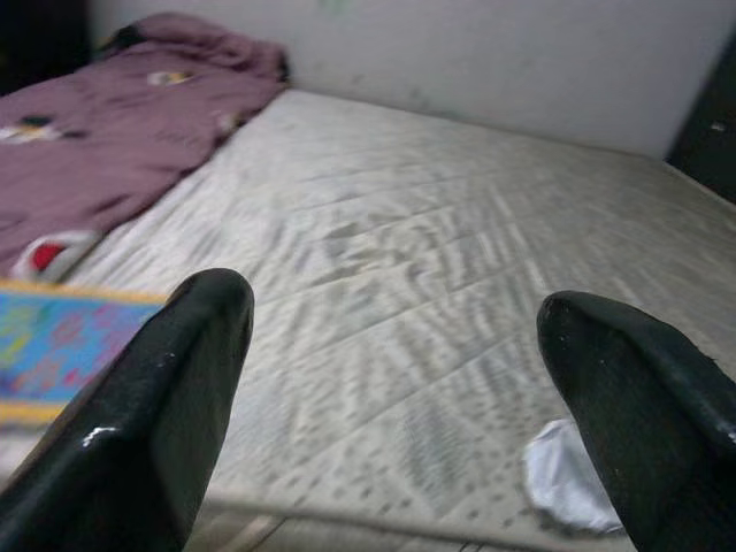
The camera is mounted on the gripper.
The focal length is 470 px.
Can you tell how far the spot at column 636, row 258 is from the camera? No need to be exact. Along the camera's viewing axis, the spot at column 636, row 258 is 834 millimetres out.
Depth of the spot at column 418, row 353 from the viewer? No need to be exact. The distance from the camera to the spot at column 418, row 353 is 504 millimetres.
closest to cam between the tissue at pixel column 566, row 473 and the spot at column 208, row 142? The tissue at pixel column 566, row 473 and the spot at column 208, row 142 differ in depth, and the closer of them is the tissue at pixel column 566, row 473.
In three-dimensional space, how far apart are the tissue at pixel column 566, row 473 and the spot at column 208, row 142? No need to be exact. The real-world distance between the tissue at pixel column 566, row 473 and the spot at column 208, row 142 is approximately 793 millimetres.
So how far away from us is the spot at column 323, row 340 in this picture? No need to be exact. Seen from the camera, the spot at column 323, row 340 lies at a depth of 497 millimetres.
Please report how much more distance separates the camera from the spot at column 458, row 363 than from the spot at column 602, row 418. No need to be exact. How much farther the spot at column 458, row 363 is than the spot at column 602, row 418 from the camera: 421 millimetres.
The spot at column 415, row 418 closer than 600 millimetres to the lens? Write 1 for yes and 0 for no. 1
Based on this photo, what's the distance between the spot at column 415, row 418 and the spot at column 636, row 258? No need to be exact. The spot at column 636, row 258 lies at a distance from the spot at column 415, row 418 of about 615 millimetres.
